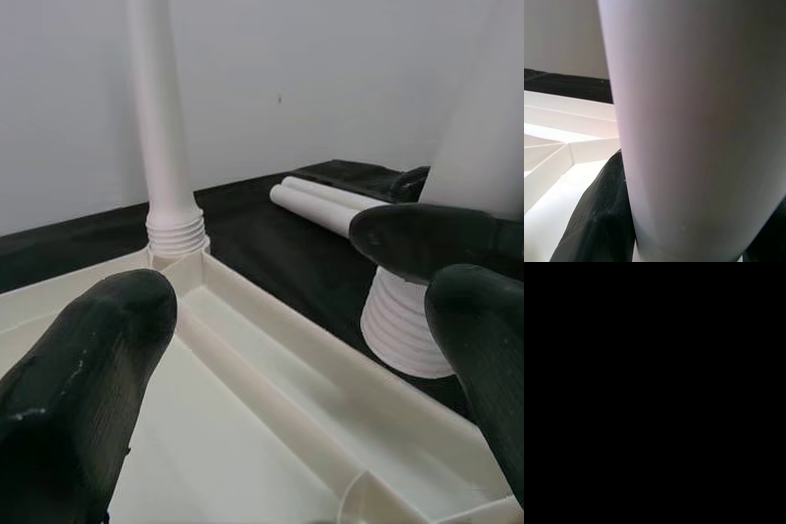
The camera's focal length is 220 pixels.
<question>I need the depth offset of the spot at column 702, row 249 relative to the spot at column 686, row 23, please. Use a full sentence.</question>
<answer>The camera's distance to the spot at column 702, row 249 is greater than its distance to the spot at column 686, row 23 by 0.022 metres.</answer>
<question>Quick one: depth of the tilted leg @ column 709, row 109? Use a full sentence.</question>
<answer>The camera depth at the tilted leg @ column 709, row 109 is 0.043 metres.</answer>
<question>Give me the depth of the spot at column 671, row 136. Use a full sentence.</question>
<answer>The estimated depth of the spot at column 671, row 136 from the camera is 0.048 metres.</answer>
